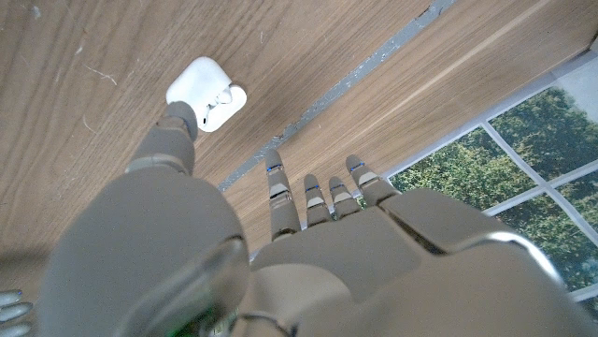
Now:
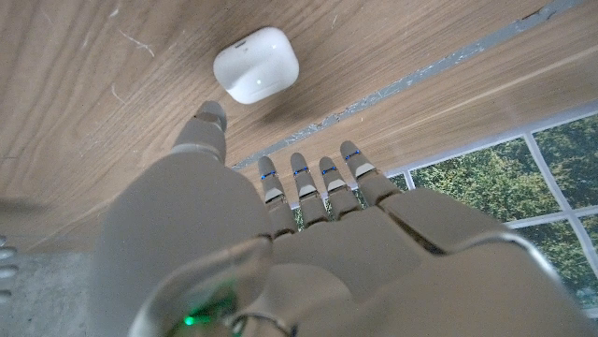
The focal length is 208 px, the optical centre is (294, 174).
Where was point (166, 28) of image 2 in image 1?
[123, 58]
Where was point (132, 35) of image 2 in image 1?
[95, 67]
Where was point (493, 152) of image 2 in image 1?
[459, 144]
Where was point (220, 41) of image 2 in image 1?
[171, 65]
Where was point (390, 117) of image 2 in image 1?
[345, 121]
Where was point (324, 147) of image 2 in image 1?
[297, 159]
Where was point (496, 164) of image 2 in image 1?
[465, 154]
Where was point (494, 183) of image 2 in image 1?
[468, 172]
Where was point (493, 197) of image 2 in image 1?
[472, 186]
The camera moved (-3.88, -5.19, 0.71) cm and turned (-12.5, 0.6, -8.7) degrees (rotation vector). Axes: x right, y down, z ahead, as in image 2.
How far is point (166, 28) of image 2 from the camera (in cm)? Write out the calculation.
Same point in image 1: (123, 58)
Lens distortion: small, but non-square pixels can throw off triangulation
Depth by eye: about 13.1 cm
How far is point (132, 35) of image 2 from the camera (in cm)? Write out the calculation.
Same point in image 1: (95, 67)
Lens distortion: small, but non-square pixels can throw off triangulation
Depth by eye: about 13.1 cm
